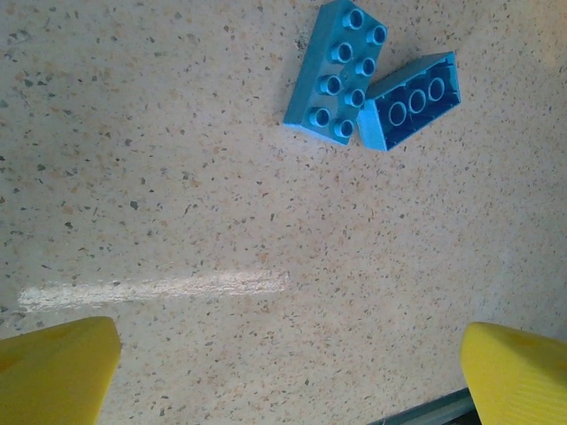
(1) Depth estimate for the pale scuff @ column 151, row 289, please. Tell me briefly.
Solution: The distance between the lens and the pale scuff @ column 151, row 289 is 17.5 centimetres.
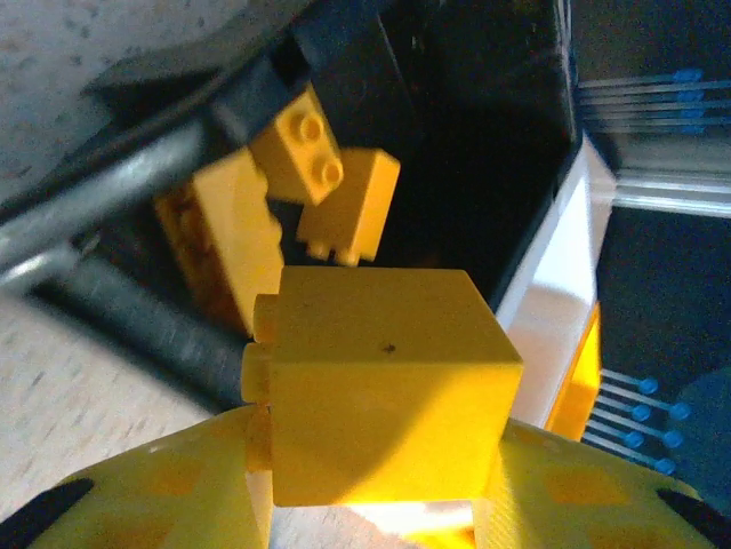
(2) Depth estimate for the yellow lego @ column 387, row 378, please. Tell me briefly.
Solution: The distance between the lens and the yellow lego @ column 387, row 378 is 7.3 centimetres.
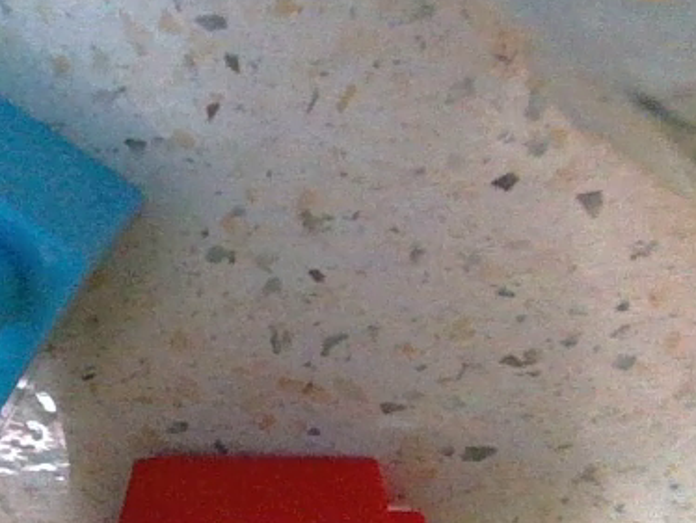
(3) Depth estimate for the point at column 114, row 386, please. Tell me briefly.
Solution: The distance between the lens and the point at column 114, row 386 is 8.1 centimetres.
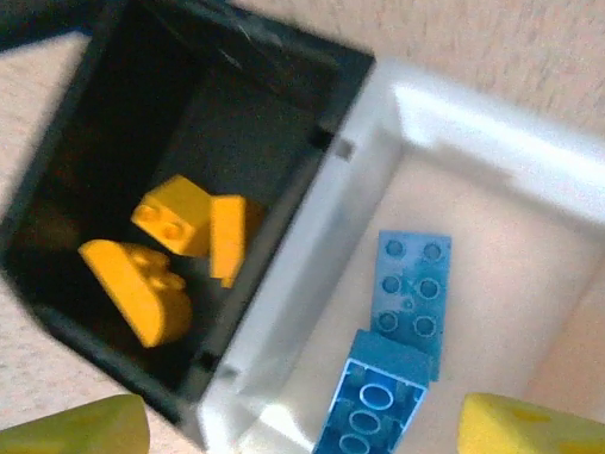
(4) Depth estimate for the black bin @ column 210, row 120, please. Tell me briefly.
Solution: The distance between the lens and the black bin @ column 210, row 120 is 26.1 centimetres.
